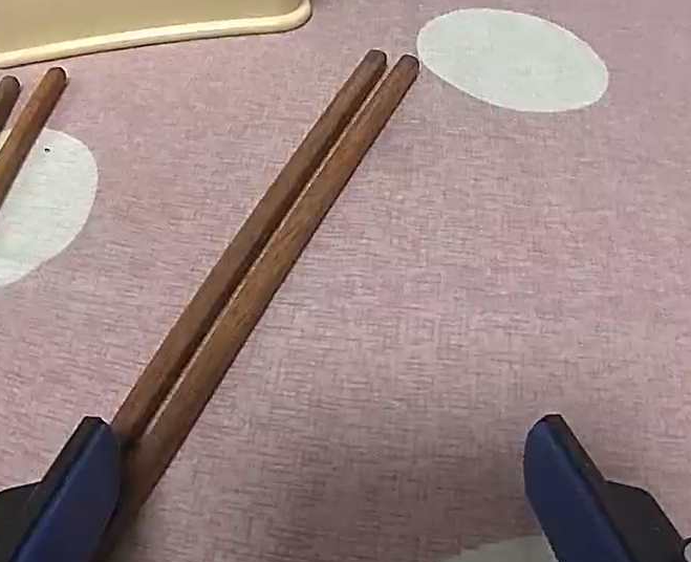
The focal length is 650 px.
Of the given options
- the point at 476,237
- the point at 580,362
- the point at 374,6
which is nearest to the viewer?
the point at 580,362

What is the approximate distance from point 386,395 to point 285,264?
0.134ft

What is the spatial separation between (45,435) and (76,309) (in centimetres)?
3.4

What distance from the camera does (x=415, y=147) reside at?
18.5 cm

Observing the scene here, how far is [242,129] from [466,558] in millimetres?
136

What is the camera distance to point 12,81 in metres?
0.200

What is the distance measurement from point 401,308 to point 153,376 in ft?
0.192

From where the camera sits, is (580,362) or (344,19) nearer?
(580,362)

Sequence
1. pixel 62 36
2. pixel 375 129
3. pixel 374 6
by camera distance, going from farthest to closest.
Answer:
pixel 374 6 → pixel 62 36 → pixel 375 129

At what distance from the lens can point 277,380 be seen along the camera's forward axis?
0.138 meters

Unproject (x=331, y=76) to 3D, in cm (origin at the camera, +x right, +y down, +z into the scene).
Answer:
(-0.4, -6.8, 20.7)

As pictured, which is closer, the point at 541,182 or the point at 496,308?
the point at 496,308

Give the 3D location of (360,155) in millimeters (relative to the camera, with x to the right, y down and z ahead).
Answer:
(4, -35, 178)

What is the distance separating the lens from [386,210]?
0.170 m

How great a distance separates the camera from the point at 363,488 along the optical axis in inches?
4.88

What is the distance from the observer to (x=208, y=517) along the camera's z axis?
119 millimetres

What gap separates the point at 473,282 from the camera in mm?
155

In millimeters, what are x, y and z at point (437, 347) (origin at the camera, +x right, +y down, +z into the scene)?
(21, 15, 144)

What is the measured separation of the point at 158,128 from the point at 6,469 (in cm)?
11.3

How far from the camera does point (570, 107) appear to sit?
200mm

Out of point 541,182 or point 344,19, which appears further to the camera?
point 344,19

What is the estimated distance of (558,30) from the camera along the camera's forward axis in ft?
0.759
